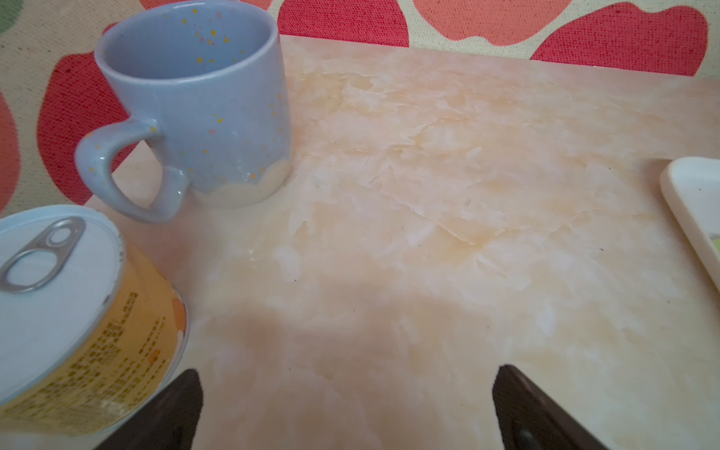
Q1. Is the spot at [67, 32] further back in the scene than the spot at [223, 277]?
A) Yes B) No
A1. A

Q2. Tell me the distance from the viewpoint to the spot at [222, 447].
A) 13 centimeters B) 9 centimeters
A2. A

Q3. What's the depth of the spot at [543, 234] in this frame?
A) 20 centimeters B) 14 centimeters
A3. A

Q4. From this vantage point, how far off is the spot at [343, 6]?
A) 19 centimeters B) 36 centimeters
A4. B

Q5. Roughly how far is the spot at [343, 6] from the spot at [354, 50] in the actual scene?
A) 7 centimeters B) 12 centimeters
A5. A

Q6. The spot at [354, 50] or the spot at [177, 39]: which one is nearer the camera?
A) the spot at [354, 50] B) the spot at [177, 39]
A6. B

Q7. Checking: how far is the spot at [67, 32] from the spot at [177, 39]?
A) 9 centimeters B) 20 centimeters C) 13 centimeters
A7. C

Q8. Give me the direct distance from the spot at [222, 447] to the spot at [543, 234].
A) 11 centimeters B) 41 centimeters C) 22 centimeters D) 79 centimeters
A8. C

